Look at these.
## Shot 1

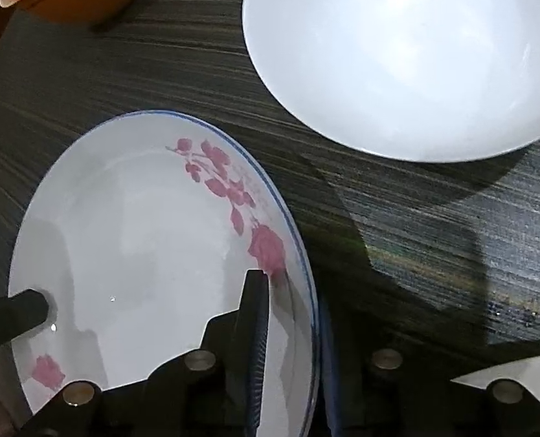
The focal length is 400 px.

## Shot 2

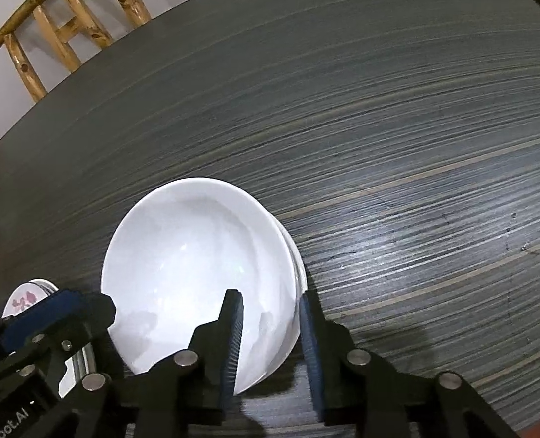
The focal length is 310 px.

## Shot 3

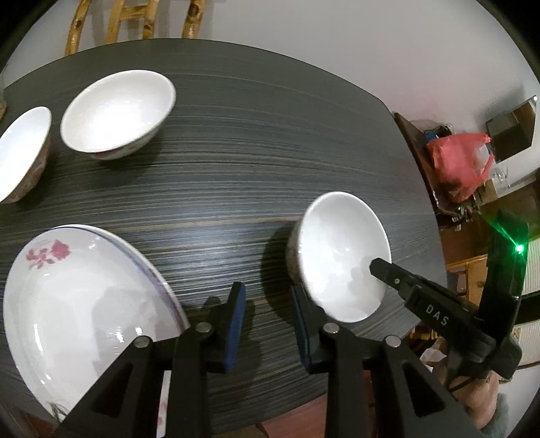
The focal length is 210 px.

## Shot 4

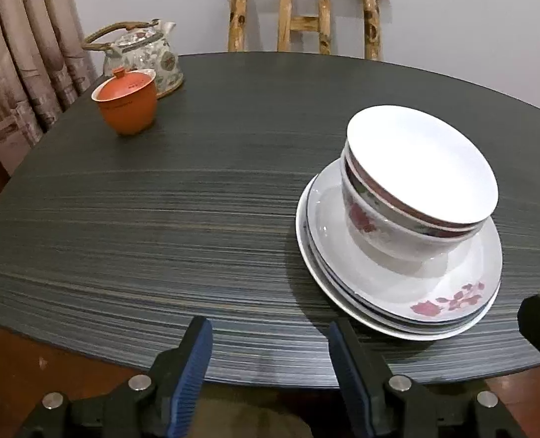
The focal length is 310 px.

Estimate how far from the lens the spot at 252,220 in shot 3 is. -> approximately 7.8 inches
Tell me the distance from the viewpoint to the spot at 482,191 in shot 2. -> approximately 6.8 inches
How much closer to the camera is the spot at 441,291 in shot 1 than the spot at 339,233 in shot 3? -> 3.0 inches
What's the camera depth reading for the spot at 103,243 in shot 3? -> approximately 4.4 inches
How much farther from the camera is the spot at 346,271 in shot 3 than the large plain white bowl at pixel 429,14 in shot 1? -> 2.8 inches
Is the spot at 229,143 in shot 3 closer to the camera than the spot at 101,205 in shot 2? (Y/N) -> Y
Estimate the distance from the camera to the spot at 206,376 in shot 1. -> approximately 3.0 inches
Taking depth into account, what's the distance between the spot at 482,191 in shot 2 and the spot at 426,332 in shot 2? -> approximately 4.0 inches
